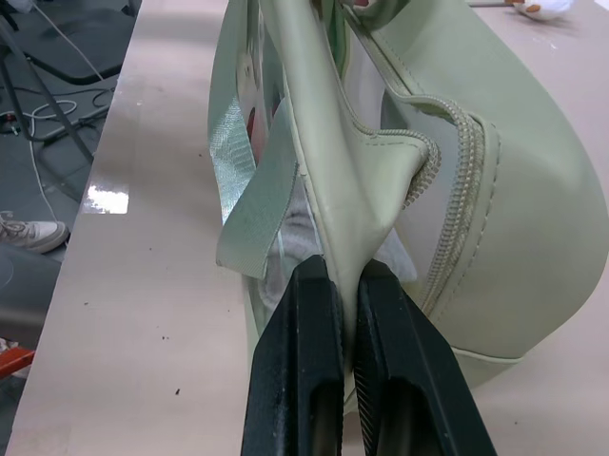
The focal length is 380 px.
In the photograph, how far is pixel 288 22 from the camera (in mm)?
107

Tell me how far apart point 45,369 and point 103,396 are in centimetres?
3.3

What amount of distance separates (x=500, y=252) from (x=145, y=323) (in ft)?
0.564

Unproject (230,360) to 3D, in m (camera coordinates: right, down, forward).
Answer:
(-0.035, 0.066, 0.187)

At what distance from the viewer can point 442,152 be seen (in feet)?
0.300

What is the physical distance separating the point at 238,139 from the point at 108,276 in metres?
0.108

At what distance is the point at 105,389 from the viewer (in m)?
0.173

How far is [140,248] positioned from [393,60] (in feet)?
0.572

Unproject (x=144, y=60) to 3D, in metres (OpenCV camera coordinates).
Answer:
(-0.155, -0.168, 0.371)

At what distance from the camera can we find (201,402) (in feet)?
0.568

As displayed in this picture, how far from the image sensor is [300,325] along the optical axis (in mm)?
67

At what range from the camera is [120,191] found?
254mm

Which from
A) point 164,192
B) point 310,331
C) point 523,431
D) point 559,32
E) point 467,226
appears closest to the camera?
point 310,331

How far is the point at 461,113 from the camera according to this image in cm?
8.8

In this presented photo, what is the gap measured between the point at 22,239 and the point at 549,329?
125.3 centimetres

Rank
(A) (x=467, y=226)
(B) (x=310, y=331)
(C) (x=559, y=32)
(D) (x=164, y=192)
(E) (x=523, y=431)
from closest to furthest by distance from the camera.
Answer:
(B) (x=310, y=331) < (A) (x=467, y=226) < (E) (x=523, y=431) < (D) (x=164, y=192) < (C) (x=559, y=32)

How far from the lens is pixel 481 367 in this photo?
126 mm

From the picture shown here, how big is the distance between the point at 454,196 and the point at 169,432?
15.6 centimetres

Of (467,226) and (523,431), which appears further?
(523,431)

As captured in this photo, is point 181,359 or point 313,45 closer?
point 313,45

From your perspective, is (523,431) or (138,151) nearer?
(523,431)

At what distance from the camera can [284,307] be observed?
0.239 ft

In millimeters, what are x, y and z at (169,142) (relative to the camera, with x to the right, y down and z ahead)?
(-101, -67, 292)
